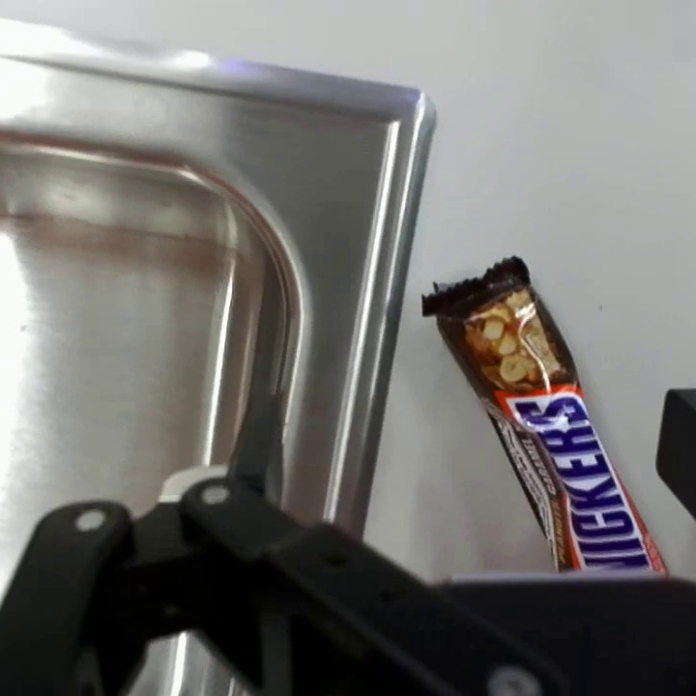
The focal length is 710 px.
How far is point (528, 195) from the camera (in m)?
0.223
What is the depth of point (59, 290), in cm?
33.9
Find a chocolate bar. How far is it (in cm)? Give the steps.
Location: (492, 317)
Edges: (506, 451), (587, 409)
Size in the image = √((587 − 506)² + (451 − 409)²) = 91 px
Real size ≈ 2.8 cm
Distance from the camera = focal length × real size ÷ size in the image = 710 × 2.8 ÷ 91 = 21.8 cm
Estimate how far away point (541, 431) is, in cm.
20.7
